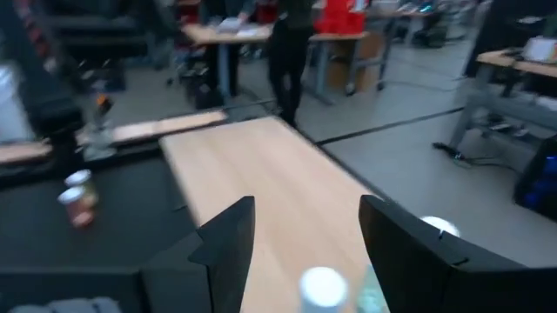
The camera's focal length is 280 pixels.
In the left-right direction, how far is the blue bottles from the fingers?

right: 1.5 cm

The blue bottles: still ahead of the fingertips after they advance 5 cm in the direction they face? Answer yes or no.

no

